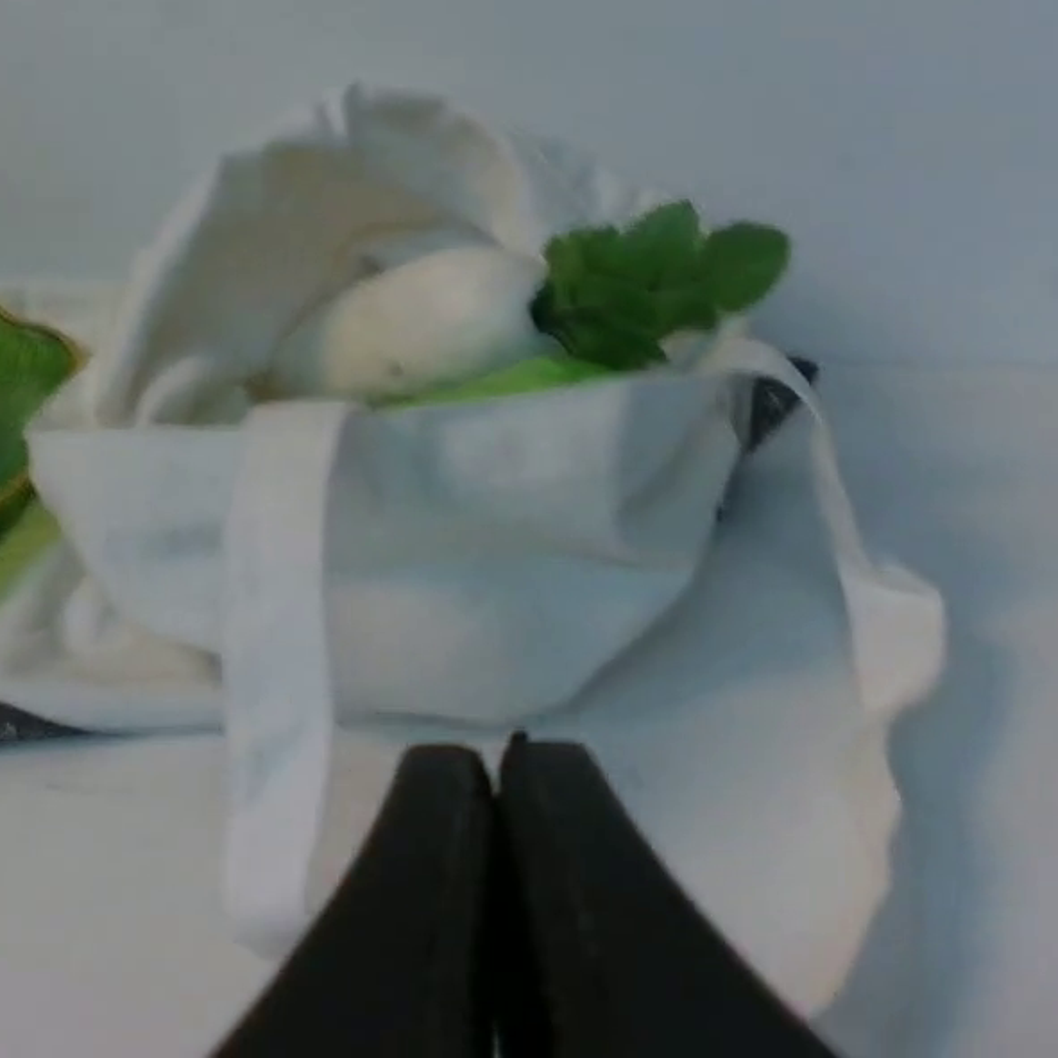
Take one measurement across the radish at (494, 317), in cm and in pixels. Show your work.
Actual size ~ 15.9 cm
Edges: (273, 362), (787, 259)
Size in pixels = sqrt((787 - 273)**2 + (362 - 259)**2) = 524 px
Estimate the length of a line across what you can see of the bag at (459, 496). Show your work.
Actual size ~ 21.3 cm
Edges: (81, 727), (744, 323)
Size in pixels = sqrt((744 - 81)**2 + (727 - 323)**2) = 776 px
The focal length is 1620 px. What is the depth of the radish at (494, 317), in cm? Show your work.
Depth = focal length * actual size / size in pixels = 1620 * 15.9 / 524 = 49.2 cm
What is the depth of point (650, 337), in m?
0.460
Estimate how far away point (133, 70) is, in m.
0.574
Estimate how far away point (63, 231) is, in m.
0.611
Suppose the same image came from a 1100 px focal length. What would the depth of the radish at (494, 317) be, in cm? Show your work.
Depth = focal length * actual size / size in pixels = 1100 * 15.9 / 524 = 33.4 cm
